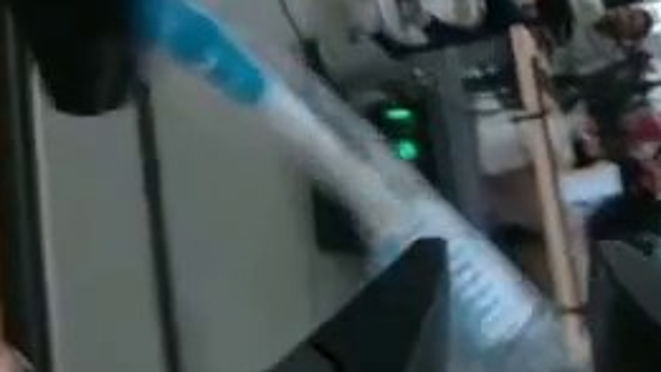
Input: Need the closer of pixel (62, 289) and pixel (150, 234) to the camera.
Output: Pixel (62, 289).
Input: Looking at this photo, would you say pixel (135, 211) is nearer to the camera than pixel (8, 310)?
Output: No.
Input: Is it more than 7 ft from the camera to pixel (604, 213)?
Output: Yes.
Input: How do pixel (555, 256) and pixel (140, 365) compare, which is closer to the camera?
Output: Pixel (140, 365).
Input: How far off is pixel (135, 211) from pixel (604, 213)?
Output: Around 7.0 ft.
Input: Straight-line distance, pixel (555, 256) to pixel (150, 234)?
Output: Around 4.9 ft.
